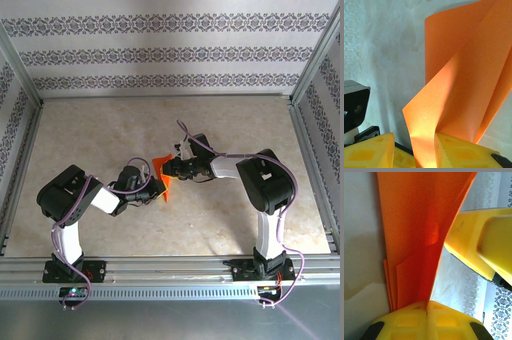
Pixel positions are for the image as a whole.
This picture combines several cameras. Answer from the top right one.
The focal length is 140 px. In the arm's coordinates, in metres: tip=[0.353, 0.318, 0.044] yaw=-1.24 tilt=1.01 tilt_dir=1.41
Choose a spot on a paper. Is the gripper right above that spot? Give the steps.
Paper: at (467, 78)
Going straight down, the gripper lands at: (429, 135)
Offset right in the picture ≈ 0.026 m
Offset up in the picture ≈ 0.041 m
Picture right, in the arm's axes = (cos(yaw), sin(yaw)) = (cos(-1.24), sin(-1.24)) = (0.325, -0.946)
Picture up, in the arm's axes = (-sin(yaw), cos(yaw)) = (0.946, 0.325)
Move = offset right × picture right + offset up × picture up = 0.026 × (0.325, -0.946) + 0.041 × (0.946, 0.325) = (0.047, -0.011) m
New position = tip + move = (0.353, 0.318) + (0.047, -0.011) = (0.400, 0.307) m
Length of the move = √(0.047² + (-0.011)²) = 0.048 m
Lined up (within 0.02 m)? 0.048 ≥ 0.02, so no
